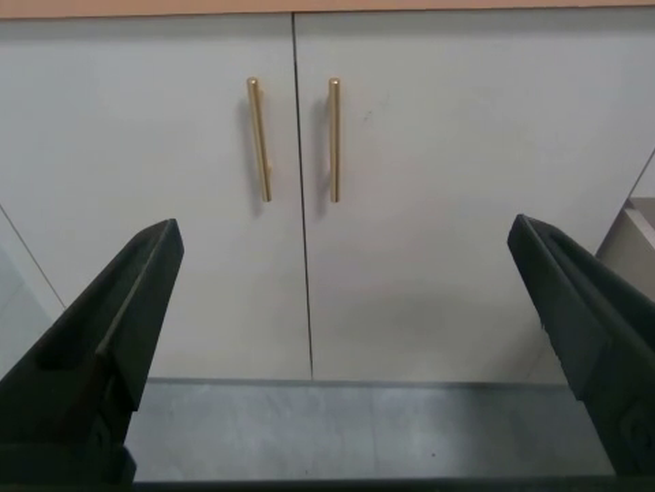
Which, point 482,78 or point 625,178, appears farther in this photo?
point 625,178

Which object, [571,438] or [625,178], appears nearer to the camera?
[625,178]

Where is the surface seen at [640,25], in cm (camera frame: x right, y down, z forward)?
(28.9, -20.4, 41.7)

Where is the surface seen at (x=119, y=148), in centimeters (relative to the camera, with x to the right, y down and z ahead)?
(-23.3, -10.9, 48.9)

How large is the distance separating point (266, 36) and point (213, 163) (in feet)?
0.51

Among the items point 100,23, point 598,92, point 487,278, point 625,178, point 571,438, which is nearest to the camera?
point 100,23

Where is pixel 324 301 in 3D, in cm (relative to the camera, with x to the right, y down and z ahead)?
(-0.6, 8.6, 69.0)

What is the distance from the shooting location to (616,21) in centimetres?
41.4

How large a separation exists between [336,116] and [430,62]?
0.10 metres

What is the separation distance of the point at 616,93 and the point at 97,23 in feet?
1.69

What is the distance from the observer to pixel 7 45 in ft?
1.34

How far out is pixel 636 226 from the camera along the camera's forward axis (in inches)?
22.54

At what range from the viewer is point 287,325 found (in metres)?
0.73

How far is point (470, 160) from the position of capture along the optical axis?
51.8 cm

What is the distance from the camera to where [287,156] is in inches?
19.98

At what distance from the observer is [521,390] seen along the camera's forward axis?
95.3cm

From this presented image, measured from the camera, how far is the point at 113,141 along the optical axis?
483 mm

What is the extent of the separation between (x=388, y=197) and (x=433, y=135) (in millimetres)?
95

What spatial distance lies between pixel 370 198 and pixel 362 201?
11 millimetres

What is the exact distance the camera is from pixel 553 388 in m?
0.95

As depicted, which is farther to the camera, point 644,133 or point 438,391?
point 438,391

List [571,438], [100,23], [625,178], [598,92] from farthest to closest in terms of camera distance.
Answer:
1. [571,438]
2. [625,178]
3. [598,92]
4. [100,23]

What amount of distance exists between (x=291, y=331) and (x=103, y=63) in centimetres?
47.7
